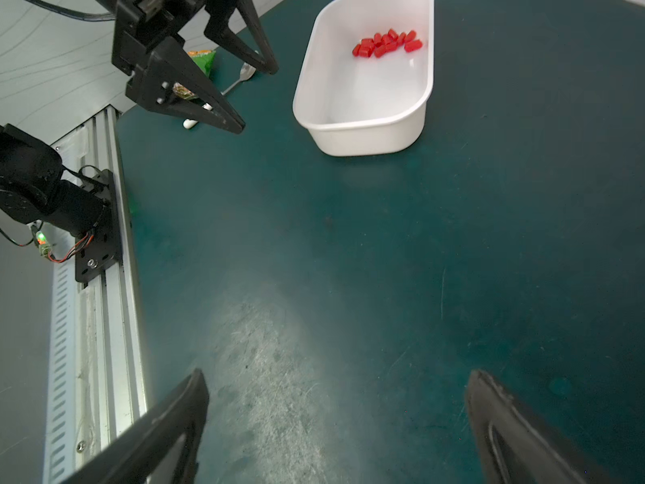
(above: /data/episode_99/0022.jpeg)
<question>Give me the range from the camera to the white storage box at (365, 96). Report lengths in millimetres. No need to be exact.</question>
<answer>about 410 millimeters</answer>
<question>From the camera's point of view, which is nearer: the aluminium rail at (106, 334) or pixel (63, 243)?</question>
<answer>the aluminium rail at (106, 334)</answer>
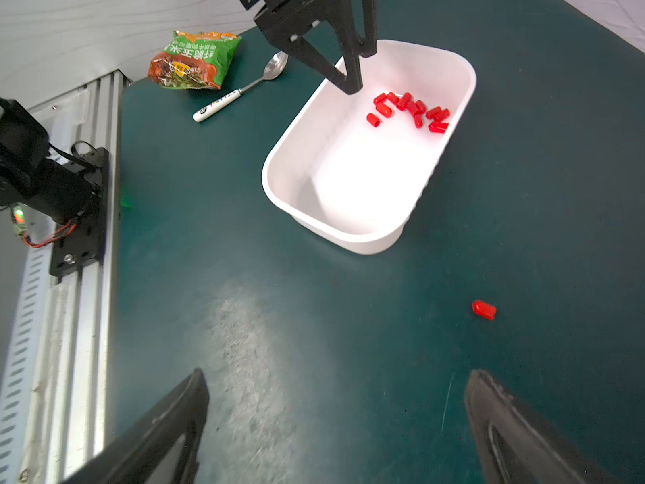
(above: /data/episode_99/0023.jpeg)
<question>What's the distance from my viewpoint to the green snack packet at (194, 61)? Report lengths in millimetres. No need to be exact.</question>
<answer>about 463 millimeters</answer>
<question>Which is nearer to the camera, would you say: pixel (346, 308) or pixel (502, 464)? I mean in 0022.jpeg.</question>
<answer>pixel (502, 464)</answer>
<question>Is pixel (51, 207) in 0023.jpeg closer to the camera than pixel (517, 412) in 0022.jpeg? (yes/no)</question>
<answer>no</answer>
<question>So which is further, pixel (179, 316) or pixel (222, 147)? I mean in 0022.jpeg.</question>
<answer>pixel (222, 147)</answer>
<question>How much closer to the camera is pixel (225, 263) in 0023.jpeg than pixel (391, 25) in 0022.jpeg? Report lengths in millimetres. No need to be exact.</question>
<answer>84 millimeters</answer>
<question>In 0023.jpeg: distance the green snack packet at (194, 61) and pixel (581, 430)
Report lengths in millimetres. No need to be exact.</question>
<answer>about 651 millimeters</answer>
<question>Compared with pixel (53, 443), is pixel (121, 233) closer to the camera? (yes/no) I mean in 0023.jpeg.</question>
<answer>no</answer>
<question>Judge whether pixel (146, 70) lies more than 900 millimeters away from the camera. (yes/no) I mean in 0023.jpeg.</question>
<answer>no</answer>
